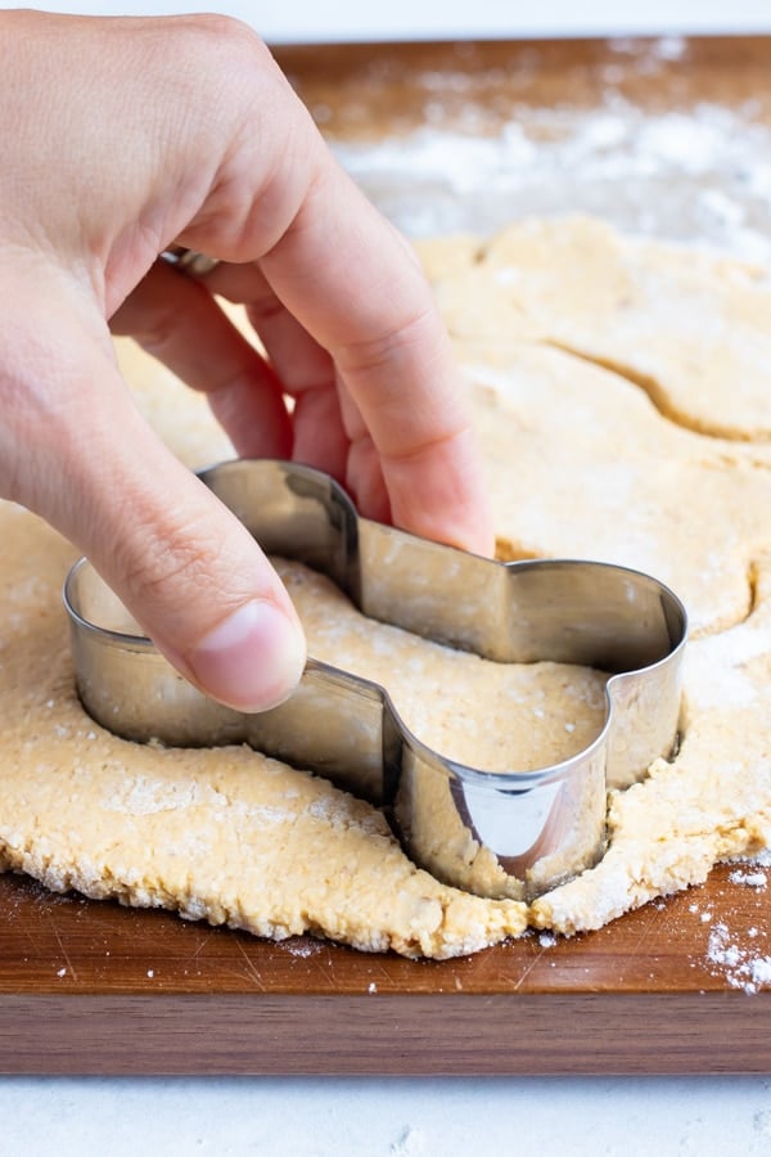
Work out how far the spot at pixel column 670, row 891 is from the camera's viewpoint. I need it in centimeters.
25.0
Work out how far the metal cookie cutter located at column 363, row 712 is from the camera's viewpoint. I need it in centimeters.
25.1
Work out how far the spot at pixel column 139, row 827 is from the camera's viewpoint. I need it in centimeters.
25.4
Work out how far the spot at pixel column 246, row 912 is from the camera's viewpoint. I need it in centimeters.
24.3
Work out how far the spot at pixel column 256, row 774 is from the camera's viewpoint. I need it in centimeters.
26.1
How far off is the metal cookie cutter located at column 363, row 712 from the spot at pixel column 139, row 827? I need it in centimeters.
3.4
